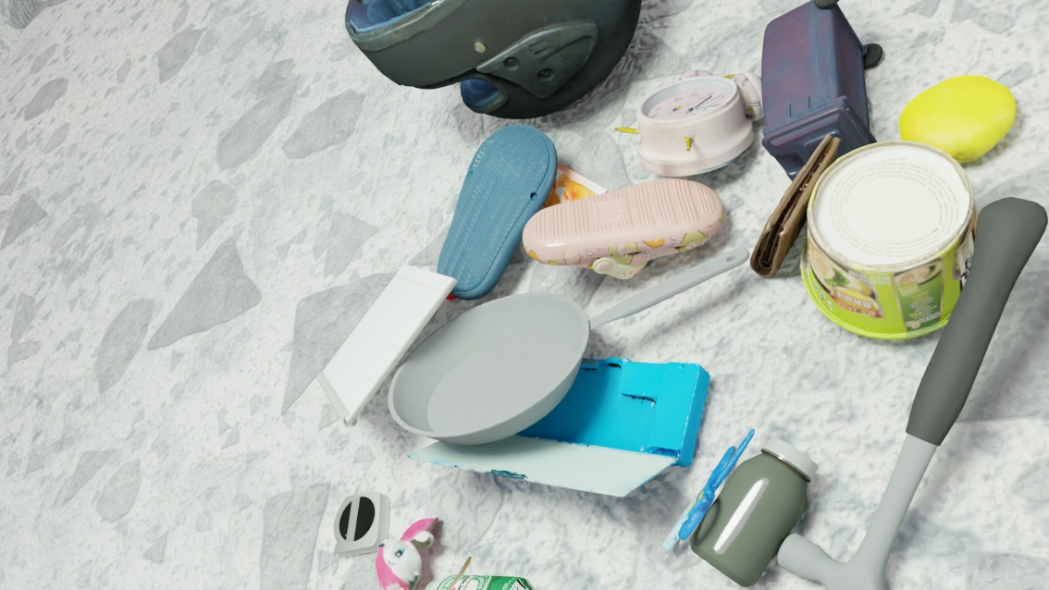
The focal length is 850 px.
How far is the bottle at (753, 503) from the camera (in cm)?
65.4
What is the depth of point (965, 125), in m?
0.717
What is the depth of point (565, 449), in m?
0.744
